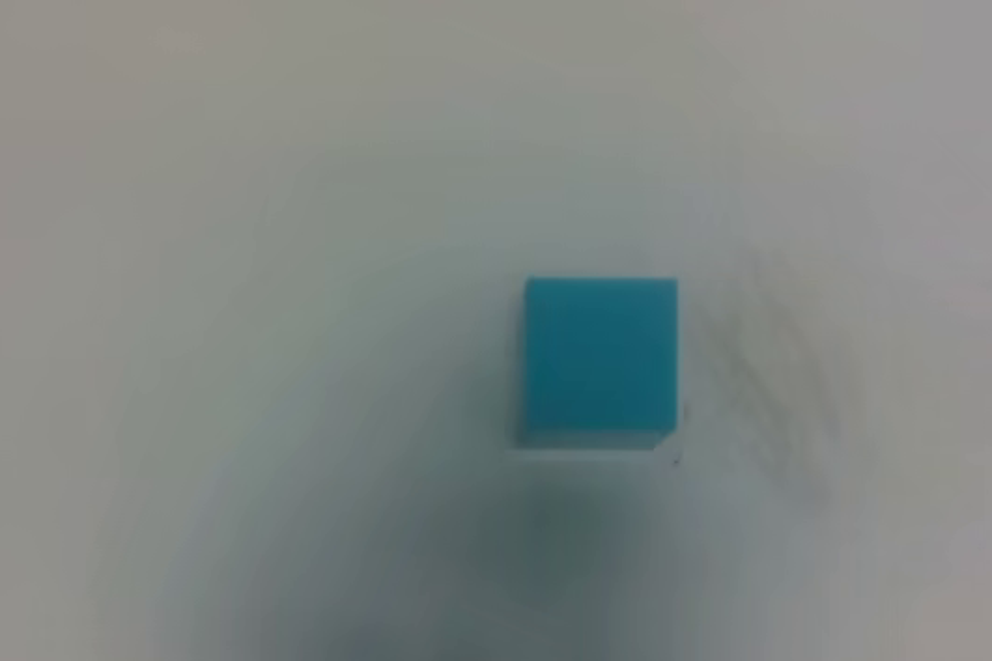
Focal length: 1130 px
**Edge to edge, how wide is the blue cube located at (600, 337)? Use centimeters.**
4.0 cm

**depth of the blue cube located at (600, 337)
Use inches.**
11.6 in

